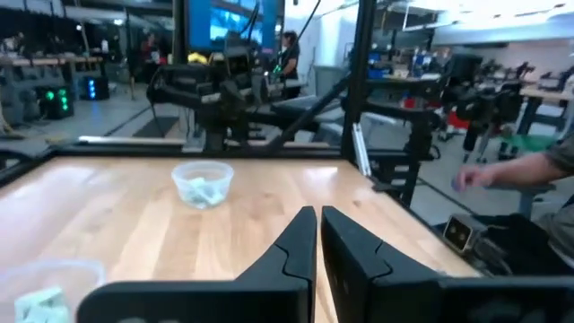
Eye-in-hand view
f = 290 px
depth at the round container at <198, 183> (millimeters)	484
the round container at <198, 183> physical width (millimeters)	88
